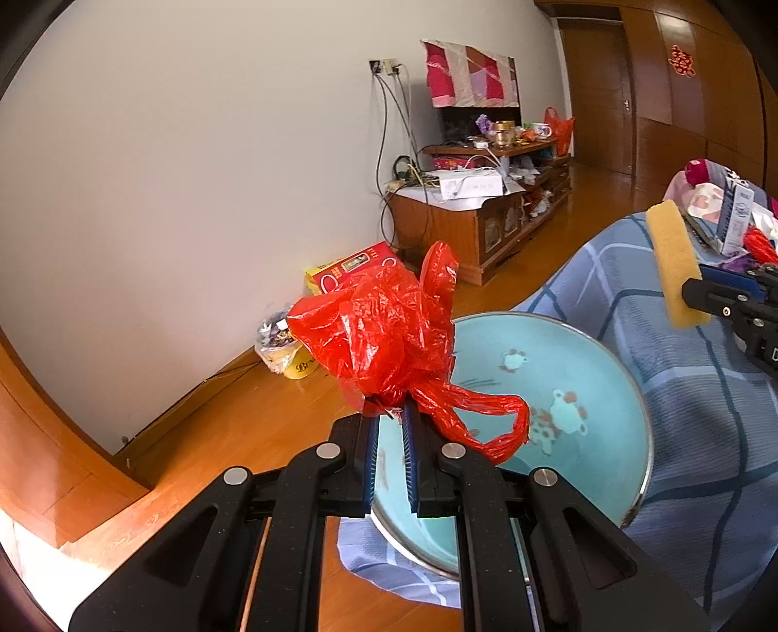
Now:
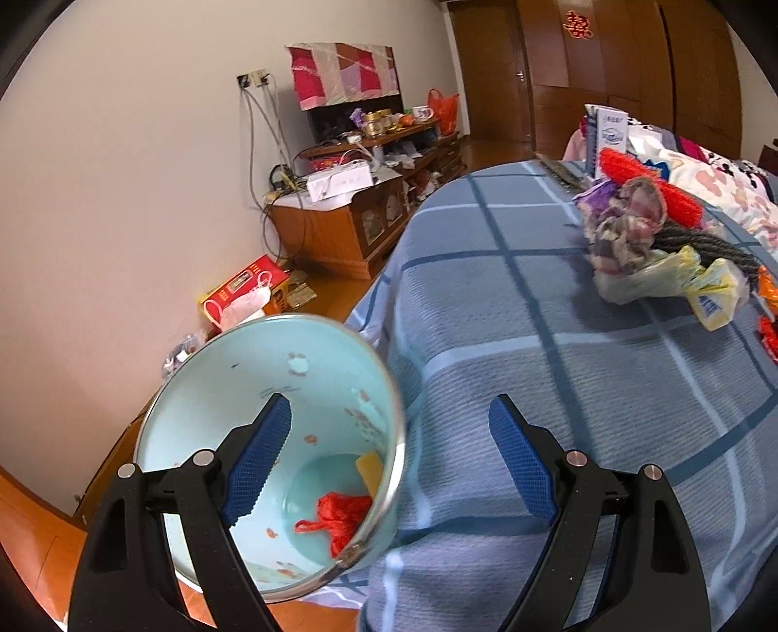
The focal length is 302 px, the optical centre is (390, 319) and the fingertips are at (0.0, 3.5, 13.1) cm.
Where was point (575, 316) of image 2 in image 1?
[727, 358]
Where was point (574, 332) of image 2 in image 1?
[729, 369]
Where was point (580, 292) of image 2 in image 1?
[725, 340]
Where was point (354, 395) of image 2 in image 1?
[554, 396]
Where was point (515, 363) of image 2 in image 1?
[707, 383]
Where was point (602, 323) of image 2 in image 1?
[740, 366]
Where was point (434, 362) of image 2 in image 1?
[662, 375]
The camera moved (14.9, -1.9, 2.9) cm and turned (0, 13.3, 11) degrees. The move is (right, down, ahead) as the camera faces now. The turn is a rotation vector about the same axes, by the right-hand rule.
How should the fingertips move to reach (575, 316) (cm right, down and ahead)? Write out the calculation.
Same point in image 1: (727, 358)
Lens distortion: too large to triangulate
Depth ≈ 17.5 cm
Right of the camera ≈ 12.5 cm
Down from the camera ≈ -0.2 cm
From the fingertips = (right, down, depth) − fingertips = (12.5, -0.2, 17.5) − (0.0, 3.5, 13.1) = (12.5, -3.7, 4.4) cm
Between the fingers? no
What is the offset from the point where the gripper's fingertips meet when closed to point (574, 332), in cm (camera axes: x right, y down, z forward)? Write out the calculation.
Same point in image 1: (729, 369)
Lens distortion: too large to triangulate
Depth ≈ 16.3 cm
Right of the camera ≈ 11.5 cm
Down from the camera ≈ 0.8 cm
From the fingertips = (right, down, depth) − fingertips = (11.5, 0.8, 16.3) − (0.0, 3.5, 13.1) = (11.5, -2.7, 3.2) cm
Between the fingers? no
